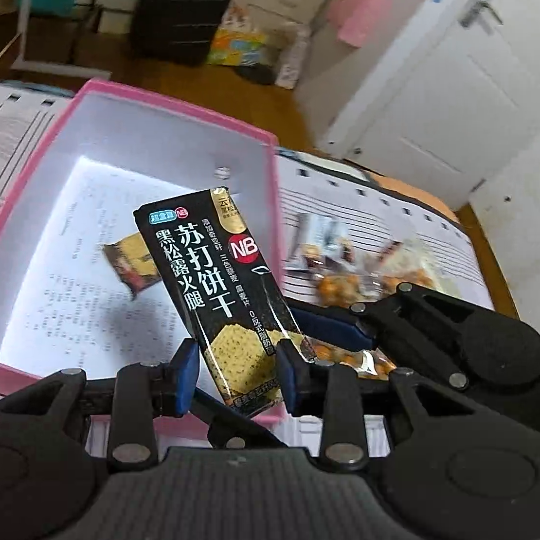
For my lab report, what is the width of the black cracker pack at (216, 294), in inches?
1.9
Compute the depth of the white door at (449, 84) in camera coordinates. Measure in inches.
45.4
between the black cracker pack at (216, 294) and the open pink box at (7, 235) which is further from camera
open pink box
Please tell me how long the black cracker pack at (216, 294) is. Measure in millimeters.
111
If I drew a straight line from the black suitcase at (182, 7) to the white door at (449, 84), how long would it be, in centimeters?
112.6
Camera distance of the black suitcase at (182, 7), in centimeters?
118.3
